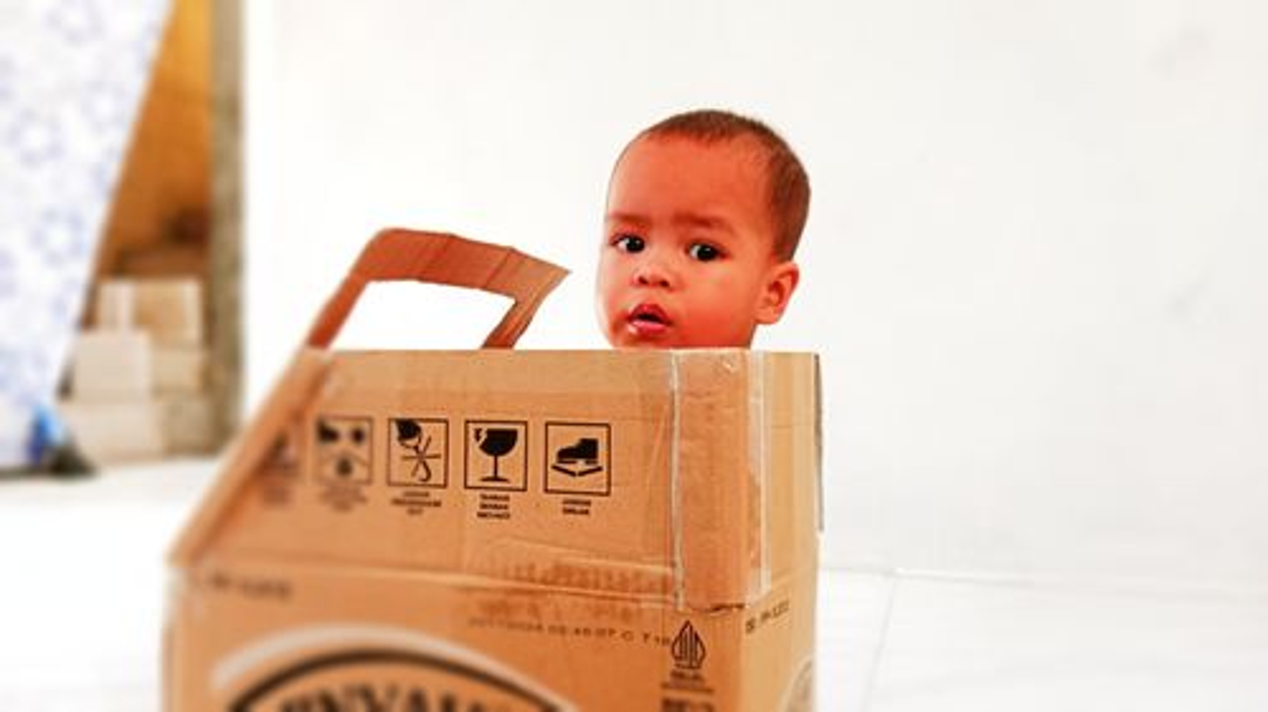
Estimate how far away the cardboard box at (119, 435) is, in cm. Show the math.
Endpoints: (61, 416), (164, 411)
Real size ≈ 27.7 cm
Size in pixels = √((164 − 61)² + (416 − 411)²) = 103 px
Focal length ≈ 1170 px
Depth = focal length × real size ÷ size in pixels = 1170 × 27.7 ÷ 103 = 314.7 cm
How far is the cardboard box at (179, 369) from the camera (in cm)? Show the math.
Endpoints: (152, 369), (206, 369)
Real size ≈ 15.7 cm
Size in pixels = 206 − 152 = 54 px
Depth = focal length × real size ÷ size in pixels = 1170 × 15.7 ÷ 54 = 340.2 cm
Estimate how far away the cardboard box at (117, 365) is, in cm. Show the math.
Endpoints: (73, 365), (152, 365)
Real size ≈ 21.6 cm
Size in pixels = 152 − 73 = 79 px
Depth = focal length × real size ÷ size in pixels = 1170 × 21.6 ÷ 79 = 319.9 cm
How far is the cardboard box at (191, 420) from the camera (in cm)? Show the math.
Endpoints: (188, 393), (188, 455)
Real size ≈ 18.0 cm
Size in pixels = 455 − 393 = 62 px
Depth = focal length × real size ÷ size in pixels = 1170 × 18.0 ÷ 62 = 339.7 cm
